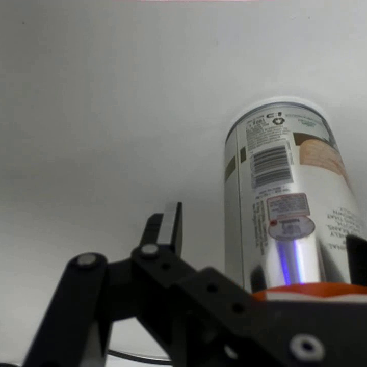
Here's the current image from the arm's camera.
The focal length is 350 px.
Q1. If I'm looking through this camera, how far away is the orange lid at 319,291? Measure in cm. Use a full sentence.
A1. The range from the camera to the orange lid at 319,291 is 12.8 cm.

Q2. Given the spot at pixel 111,234 and the spot at pixel 343,46, return the one closer to the camera. Use a full sentence.
A2. From the camera's viewpoint, the closer of the spot at pixel 111,234 and the spot at pixel 343,46 is the spot at pixel 343,46.

Q3. What's the camera depth reading for the bottle at 290,193? Measure in cm. Use a full sentence.
A3. From the viewpoint of this photo, the bottle at 290,193 is 15.8 cm away.

Q4. In terms of depth, which comes first from the camera: the spot at pixel 86,200 or the spot at pixel 10,90? Use a full sentence.
A4. Between the spot at pixel 86,200 and the spot at pixel 10,90, the one more in the foreground is the spot at pixel 10,90.

Q5. At what distance from the camera does the spot at pixel 147,54 appear? Measure in cm. Use a full sentence.
A5. From the viewpoint of this photo, the spot at pixel 147,54 is 19.9 cm away.

